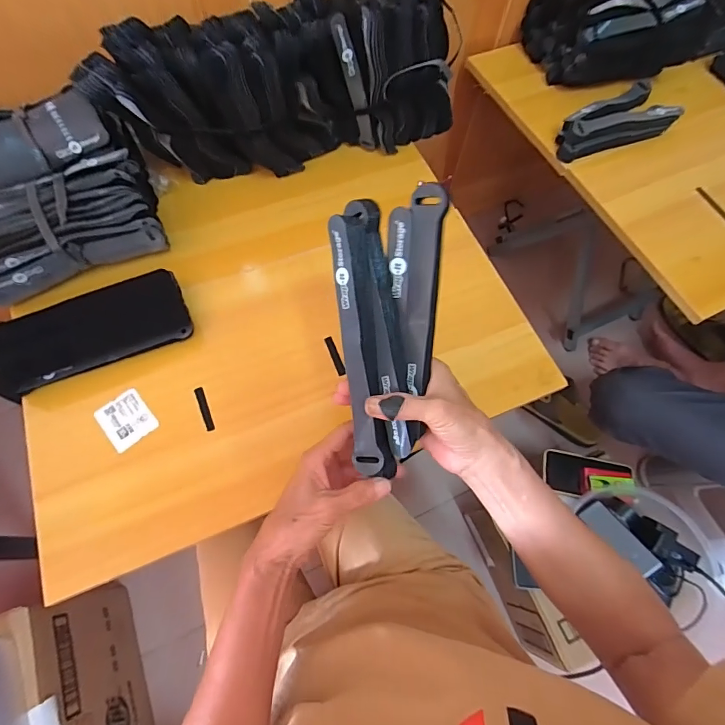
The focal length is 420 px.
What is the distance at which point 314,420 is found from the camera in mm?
488

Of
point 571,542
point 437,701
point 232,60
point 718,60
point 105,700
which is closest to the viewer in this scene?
point 437,701

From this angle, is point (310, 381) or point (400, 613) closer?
point (400, 613)

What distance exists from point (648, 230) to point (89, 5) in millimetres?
795

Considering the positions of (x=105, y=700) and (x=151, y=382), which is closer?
(x=151, y=382)

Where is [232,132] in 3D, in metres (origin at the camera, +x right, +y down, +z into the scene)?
(-0.163, -0.288, 0.523)

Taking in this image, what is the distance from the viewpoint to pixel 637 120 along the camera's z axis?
64.4 cm

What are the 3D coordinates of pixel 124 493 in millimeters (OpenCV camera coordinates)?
(-250, 137, 439)

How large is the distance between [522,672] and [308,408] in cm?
31.5

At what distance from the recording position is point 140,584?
0.842 meters

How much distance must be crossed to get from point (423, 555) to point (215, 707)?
0.268 meters

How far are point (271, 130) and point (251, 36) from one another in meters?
0.095

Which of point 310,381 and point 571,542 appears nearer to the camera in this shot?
point 571,542

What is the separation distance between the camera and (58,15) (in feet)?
1.605

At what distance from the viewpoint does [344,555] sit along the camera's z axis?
0.503 m

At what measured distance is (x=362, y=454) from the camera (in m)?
0.338

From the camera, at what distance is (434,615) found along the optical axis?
385 mm

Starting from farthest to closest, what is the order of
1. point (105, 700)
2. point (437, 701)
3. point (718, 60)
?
point (718, 60) > point (105, 700) > point (437, 701)

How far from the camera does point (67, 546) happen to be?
1.356 ft

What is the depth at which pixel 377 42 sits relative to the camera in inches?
19.68

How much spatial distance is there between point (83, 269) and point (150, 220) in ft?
0.373

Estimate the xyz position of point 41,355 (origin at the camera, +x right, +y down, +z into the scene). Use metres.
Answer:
(-0.366, -0.007, 0.475)

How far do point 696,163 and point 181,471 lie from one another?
34.99 inches
